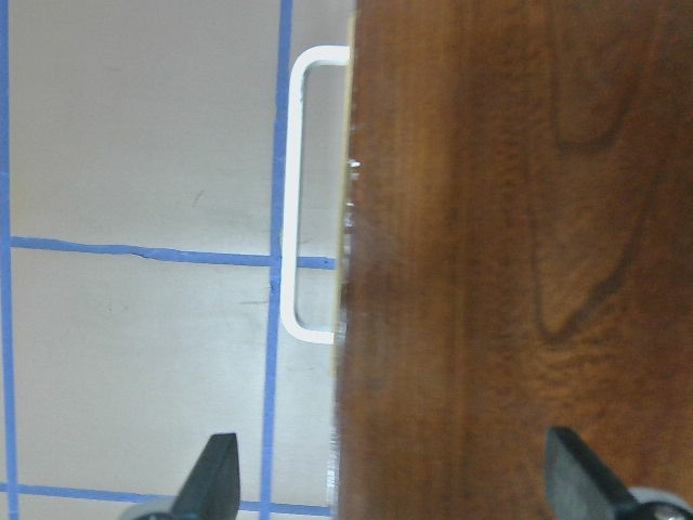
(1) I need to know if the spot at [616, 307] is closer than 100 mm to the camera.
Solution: No
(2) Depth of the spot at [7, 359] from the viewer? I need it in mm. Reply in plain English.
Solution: The camera is 464 mm from the spot at [7, 359].
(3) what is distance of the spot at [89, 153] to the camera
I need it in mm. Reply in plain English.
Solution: The spot at [89, 153] sits about 438 mm away.
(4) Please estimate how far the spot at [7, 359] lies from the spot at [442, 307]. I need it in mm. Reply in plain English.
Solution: Close to 432 mm.
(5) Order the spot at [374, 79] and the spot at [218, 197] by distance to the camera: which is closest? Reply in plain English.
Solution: The spot at [374, 79] is nearer the lens.
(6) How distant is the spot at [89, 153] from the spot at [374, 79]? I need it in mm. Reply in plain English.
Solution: Close to 321 mm.
